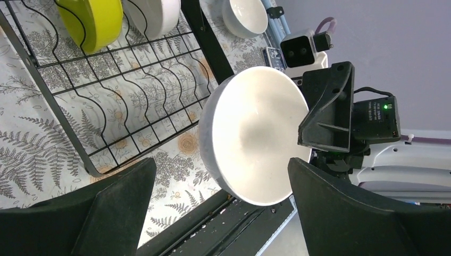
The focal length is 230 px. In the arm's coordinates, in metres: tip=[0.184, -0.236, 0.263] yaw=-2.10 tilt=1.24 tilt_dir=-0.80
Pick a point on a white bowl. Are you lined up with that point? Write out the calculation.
White bowl: at (256, 109)
Going straight down, the gripper lands at: (122, 179)
Error right in the image ≈ 0.066 m
Error up in the image ≈ 0.061 m
Image right, in the arm's axes = (cos(yaw), sin(yaw)) = (cos(-2.10), sin(-2.10)) = (-0.505, -0.863)
Image up, in the arm's axes = (-sin(yaw), cos(yaw)) = (0.863, -0.505)
Move = error right × image right + error up × image up = 0.066 × (-0.505, -0.863) + 0.061 × (0.863, -0.505) = (0.019, -0.088) m
Target = tip + move = (0.184, -0.236) + (0.019, -0.088) = (0.203, -0.324) m
Distance to move = √(0.019² + (-0.088)²) = 0.090 m
Lined up (within 0.02 m)? 0.090 ≥ 0.02, so no
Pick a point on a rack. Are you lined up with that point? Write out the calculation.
Rack: at (126, 93)
Going straight down, the gripper lands at: (122, 179)
Error right in the image ≈ -0.010 m
Error up in the image ≈ 0.136 m
Image right, in the arm's axes = (cos(yaw), sin(yaw)) = (cos(-2.10), sin(-2.10)) = (-0.505, -0.863)
Image up, in the arm's axes = (-sin(yaw), cos(yaw)) = (0.863, -0.505)
Move = error right × image right + error up × image up = -0.010 × (-0.505, -0.863) + 0.136 × (0.863, -0.505) = (0.122, -0.060) m
Target = tip + move = (0.184, -0.236) + (0.122, -0.060) = (0.306, -0.296) m
Distance to move = √(0.122² + (-0.060)²) = 0.136 m
Lined up (within 0.02 m)? 0.136 ≥ 0.02, so no
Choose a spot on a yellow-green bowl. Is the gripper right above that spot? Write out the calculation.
Yellow-green bowl: at (99, 13)
Going straight down, the gripper lands at: (122, 179)
Error right in the image ≈ -0.075 m
Error up in the image ≈ 0.181 m
Image right, in the arm's axes = (cos(yaw), sin(yaw)) = (cos(-2.10), sin(-2.10)) = (-0.505, -0.863)
Image up, in the arm's axes = (-sin(yaw), cos(yaw)) = (0.863, -0.505)
Move = error right × image right + error up × image up = -0.075 × (-0.505, -0.863) + 0.181 × (0.863, -0.505) = (0.194, -0.027) m
Target = tip + move = (0.184, -0.236) + (0.194, -0.027) = (0.378, -0.263) m
Distance to move = √(0.194² + (-0.027)²) = 0.196 m
Lined up (within 0.02 m)? 0.196 ≥ 0.02, so no
